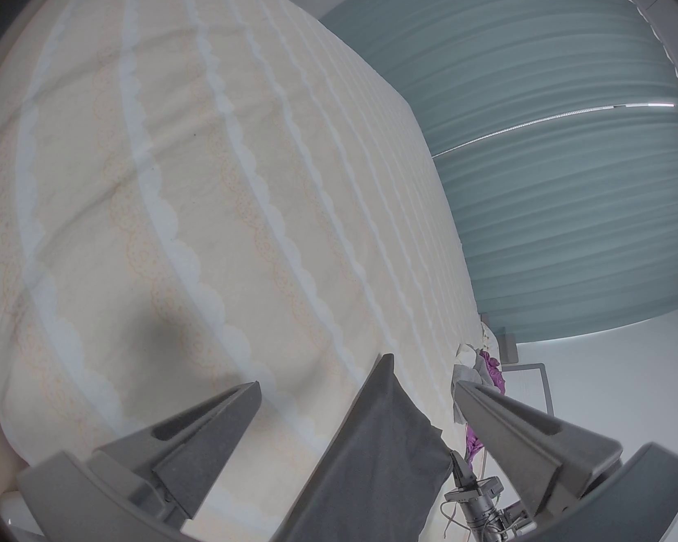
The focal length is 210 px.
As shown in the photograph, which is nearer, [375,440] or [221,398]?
[221,398]

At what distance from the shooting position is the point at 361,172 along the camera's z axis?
0.982 feet

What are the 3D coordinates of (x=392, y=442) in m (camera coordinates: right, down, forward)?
(0.058, 0.199, 0.197)

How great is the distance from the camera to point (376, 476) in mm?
159

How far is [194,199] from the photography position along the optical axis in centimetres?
11.9

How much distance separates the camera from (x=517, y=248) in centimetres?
121.5

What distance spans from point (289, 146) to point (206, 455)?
0.770 feet

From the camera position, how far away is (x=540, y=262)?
3.748 ft

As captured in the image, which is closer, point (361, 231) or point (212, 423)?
point (212, 423)

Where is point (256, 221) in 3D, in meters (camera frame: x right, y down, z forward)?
(-0.061, -0.037, 0.152)

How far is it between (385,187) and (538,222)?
4.817 feet

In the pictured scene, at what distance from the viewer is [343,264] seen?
0.221 m

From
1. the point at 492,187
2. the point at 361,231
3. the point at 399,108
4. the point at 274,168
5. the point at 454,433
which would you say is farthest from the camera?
the point at 492,187

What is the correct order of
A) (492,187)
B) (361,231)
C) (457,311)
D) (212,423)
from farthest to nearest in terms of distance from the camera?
(492,187) → (457,311) → (361,231) → (212,423)

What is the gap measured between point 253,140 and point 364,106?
0.360 m

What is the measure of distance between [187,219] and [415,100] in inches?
67.16

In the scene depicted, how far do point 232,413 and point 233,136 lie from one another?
187 millimetres

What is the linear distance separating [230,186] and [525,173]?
1659 millimetres

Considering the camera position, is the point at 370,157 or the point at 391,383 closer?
the point at 391,383

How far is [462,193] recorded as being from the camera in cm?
130.3

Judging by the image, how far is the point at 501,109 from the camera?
0.934 metres

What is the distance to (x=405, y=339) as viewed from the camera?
29.5 centimetres

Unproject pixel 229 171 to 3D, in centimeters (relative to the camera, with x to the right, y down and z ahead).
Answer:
(-8.1, -7.4, 14.2)
